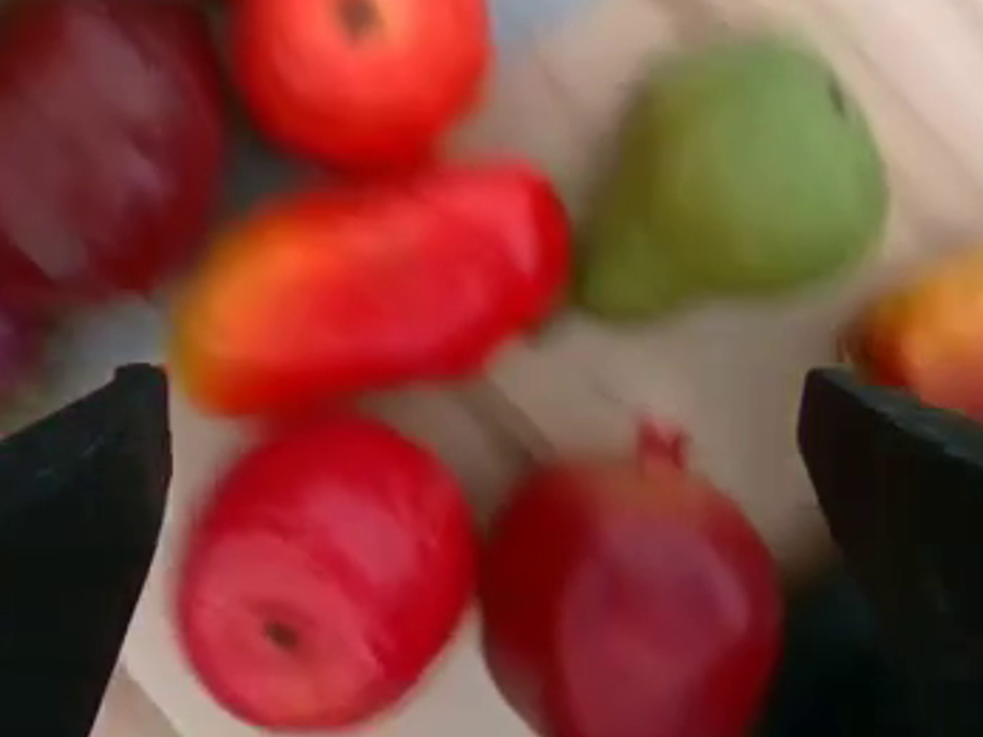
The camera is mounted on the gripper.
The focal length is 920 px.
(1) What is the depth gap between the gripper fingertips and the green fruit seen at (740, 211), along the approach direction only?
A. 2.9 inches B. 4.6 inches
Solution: B. 4.6 inches
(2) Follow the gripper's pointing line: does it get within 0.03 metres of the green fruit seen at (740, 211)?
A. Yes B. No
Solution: B. No
